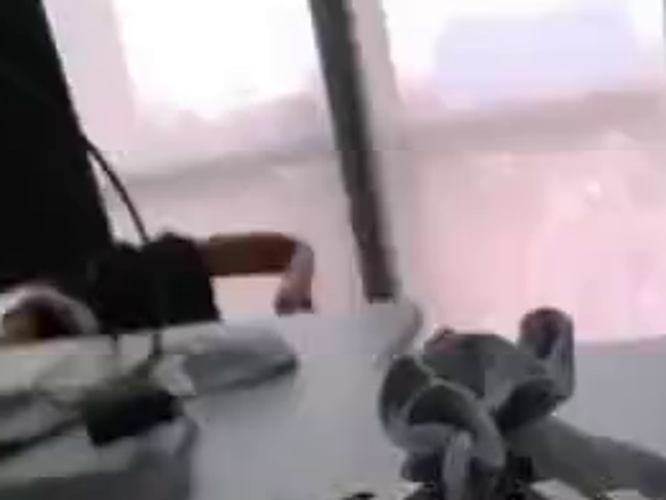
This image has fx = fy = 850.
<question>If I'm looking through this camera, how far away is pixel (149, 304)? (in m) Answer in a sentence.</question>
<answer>The camera is 1.76 m from pixel (149, 304).</answer>
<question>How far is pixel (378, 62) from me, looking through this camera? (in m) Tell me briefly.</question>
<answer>Roughly 1.80 m.</answer>
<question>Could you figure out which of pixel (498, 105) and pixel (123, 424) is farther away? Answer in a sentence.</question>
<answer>I think pixel (498, 105).</answer>
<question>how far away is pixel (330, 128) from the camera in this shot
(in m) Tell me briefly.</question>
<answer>1.89 m, roughly.</answer>
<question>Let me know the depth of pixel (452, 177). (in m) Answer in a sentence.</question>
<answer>It's about 1.80 m away.</answer>
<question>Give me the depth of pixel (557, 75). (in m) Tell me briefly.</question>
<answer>Roughly 1.67 m from the viewpoint.</answer>
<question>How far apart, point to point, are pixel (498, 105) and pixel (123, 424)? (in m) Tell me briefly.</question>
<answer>About 1.27 m, straight-line.</answer>
